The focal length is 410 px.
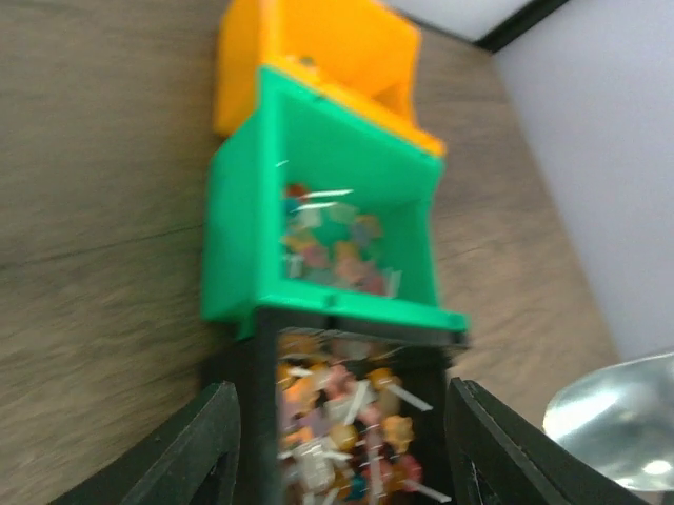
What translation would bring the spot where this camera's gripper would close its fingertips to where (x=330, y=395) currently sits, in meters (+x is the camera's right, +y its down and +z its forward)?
(-0.007, 0.049, 0.153)

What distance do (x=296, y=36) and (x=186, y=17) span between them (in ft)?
0.266

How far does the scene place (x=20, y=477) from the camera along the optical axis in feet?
0.510

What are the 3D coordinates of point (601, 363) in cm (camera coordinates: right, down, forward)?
(37.2, 15.3, 58.2)

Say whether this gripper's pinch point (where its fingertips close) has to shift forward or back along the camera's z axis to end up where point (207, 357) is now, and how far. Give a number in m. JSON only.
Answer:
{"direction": "forward", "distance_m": 0.114}

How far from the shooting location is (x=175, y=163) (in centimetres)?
24.1

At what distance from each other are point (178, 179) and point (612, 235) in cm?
67.0

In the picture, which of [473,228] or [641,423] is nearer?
[641,423]

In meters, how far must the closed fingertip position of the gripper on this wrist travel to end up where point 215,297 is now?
0.131

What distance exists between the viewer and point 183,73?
0.265 meters

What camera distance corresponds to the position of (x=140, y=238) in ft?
0.702

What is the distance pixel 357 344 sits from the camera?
8.09 inches

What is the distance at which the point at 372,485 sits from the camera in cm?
23.9

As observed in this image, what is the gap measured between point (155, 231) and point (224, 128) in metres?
0.083

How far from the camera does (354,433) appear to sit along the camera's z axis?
24.4 centimetres

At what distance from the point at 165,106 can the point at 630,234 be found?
68.0cm

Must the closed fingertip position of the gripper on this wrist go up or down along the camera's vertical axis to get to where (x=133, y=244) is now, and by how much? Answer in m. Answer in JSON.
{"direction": "up", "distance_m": 0.041}

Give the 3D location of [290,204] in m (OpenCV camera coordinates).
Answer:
(-0.035, -0.035, 0.283)

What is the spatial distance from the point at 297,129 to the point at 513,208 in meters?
0.402

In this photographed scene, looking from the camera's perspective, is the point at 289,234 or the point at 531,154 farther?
the point at 531,154

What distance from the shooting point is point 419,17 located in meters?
0.550

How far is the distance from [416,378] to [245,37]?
0.242 metres

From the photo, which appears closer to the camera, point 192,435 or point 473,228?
point 192,435

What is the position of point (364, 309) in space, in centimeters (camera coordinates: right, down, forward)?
(1.1, 2.5, 19.2)

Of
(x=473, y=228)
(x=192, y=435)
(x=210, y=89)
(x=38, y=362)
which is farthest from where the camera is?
(x=473, y=228)

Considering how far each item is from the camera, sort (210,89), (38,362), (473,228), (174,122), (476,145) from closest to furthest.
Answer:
(38,362) → (174,122) → (210,89) → (473,228) → (476,145)

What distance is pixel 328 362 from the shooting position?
0.247 m
